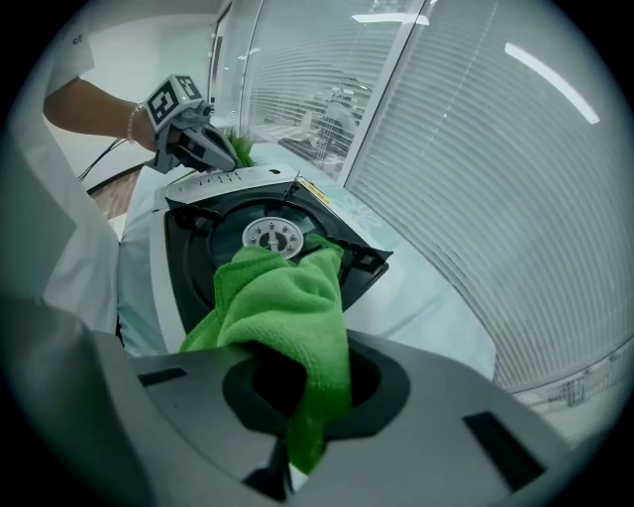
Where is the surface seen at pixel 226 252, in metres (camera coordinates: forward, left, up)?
(0.137, 0.094, 0.002)

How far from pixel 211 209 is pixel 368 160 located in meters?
0.450

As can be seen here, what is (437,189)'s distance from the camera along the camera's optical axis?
306 mm

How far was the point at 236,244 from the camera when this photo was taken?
0.479 ft

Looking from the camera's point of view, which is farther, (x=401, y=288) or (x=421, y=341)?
(x=401, y=288)

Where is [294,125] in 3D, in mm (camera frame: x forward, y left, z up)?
(560, 115, 590)

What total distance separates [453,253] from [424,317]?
0.216 meters

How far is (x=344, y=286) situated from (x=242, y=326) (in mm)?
102

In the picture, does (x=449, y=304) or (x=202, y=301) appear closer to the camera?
(x=202, y=301)

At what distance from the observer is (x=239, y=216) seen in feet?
0.553

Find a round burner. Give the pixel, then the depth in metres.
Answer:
[272, 236], 0.172 metres

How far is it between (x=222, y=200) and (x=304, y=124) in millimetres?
591

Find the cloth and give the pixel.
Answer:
(282, 297)

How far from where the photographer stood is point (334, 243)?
171mm

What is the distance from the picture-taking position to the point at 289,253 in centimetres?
15.9

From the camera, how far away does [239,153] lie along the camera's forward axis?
0.360 metres

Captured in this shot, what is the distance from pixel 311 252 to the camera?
6.50 inches

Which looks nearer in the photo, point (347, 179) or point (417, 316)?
point (417, 316)

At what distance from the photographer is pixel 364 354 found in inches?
2.60
